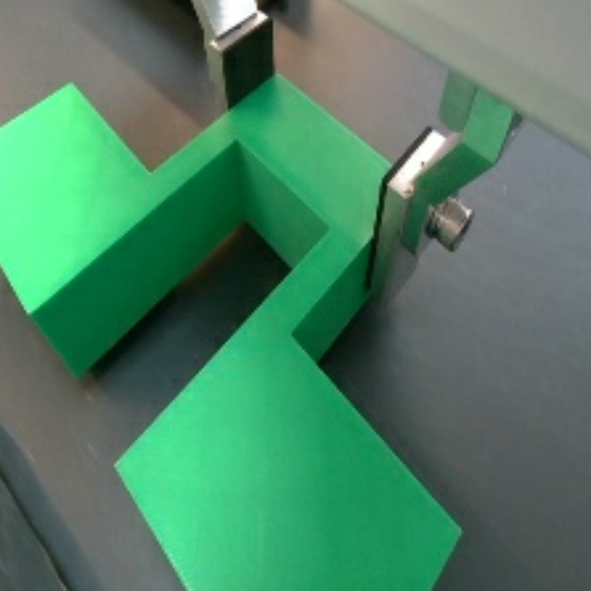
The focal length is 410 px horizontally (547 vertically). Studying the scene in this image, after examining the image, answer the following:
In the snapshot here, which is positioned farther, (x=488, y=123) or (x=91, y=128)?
(x=91, y=128)

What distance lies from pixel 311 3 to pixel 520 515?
21.4 cm

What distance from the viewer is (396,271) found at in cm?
13.8

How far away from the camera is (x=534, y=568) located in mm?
115

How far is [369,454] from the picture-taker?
10.3cm

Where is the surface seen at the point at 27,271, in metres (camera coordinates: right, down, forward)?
(-0.083, -0.006, 0.126)

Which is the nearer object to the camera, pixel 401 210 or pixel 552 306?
pixel 401 210

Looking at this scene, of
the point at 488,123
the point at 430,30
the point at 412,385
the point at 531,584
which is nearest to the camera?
the point at 430,30

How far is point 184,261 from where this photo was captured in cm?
16.1

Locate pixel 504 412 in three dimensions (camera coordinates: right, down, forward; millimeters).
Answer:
(68, 28, 134)

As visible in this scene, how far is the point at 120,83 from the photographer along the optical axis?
20.3 cm

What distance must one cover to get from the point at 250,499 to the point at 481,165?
0.083 meters

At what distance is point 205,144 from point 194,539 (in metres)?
0.101

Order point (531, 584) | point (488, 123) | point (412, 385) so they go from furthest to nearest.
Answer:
point (412, 385) → point (531, 584) → point (488, 123)

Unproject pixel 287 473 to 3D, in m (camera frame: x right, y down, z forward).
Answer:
(-0.002, 0.033, 0.103)

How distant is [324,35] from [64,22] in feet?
0.472

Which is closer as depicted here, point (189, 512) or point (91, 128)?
point (189, 512)

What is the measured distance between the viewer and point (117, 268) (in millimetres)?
138

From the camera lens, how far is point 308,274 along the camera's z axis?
0.127 metres

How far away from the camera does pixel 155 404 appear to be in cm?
13.5

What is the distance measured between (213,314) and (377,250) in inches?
2.37

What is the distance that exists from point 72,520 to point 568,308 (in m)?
0.174

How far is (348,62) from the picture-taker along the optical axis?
21.0 cm
